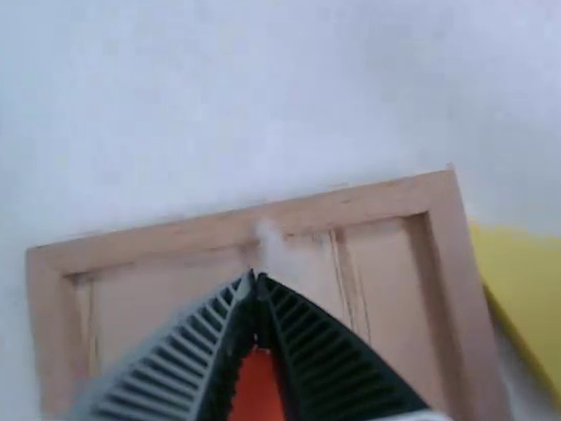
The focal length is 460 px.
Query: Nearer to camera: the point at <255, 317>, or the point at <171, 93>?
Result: point at <255, 317>
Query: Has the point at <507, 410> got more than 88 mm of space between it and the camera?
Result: Yes
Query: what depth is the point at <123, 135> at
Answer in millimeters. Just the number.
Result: 154
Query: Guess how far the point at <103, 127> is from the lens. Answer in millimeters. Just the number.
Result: 155
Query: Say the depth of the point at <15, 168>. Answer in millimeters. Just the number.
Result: 155
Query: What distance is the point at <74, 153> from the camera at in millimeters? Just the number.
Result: 154
